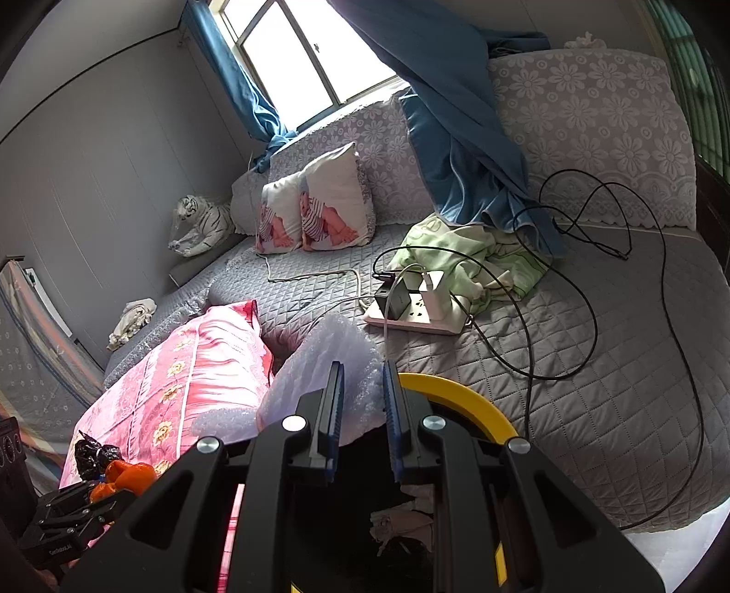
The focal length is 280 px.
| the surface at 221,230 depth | 6.9 ft |
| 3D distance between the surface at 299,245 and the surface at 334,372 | 4.0 ft |
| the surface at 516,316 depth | 1.4 ft |
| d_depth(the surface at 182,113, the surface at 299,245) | 1.8 ft |
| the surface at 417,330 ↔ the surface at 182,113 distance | 9.4 ft |
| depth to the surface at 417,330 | 1.6 ft |
